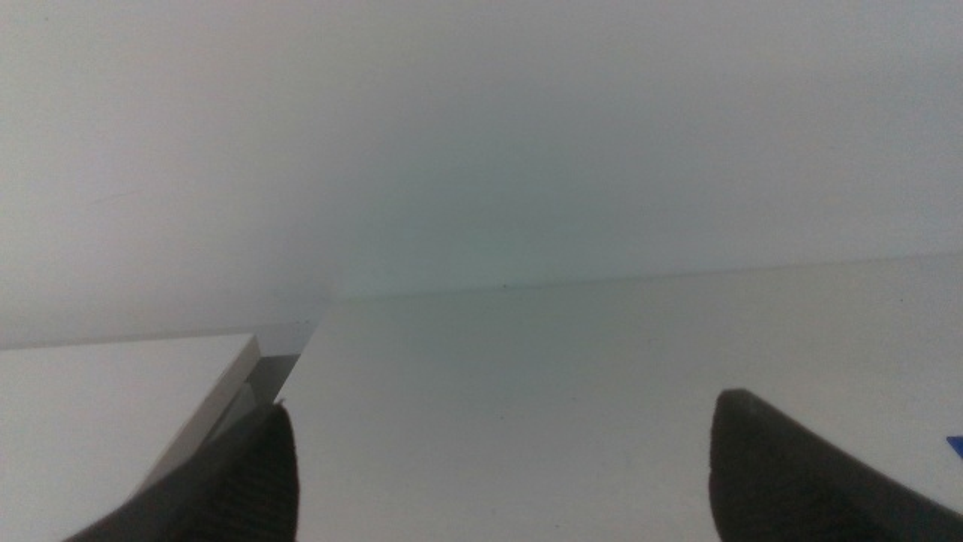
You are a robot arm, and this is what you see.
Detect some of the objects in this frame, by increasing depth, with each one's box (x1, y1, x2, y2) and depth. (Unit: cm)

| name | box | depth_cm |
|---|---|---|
| white table | [280, 257, 963, 542] | 46.2 |
| white table | [0, 334, 260, 542] | 50.2 |

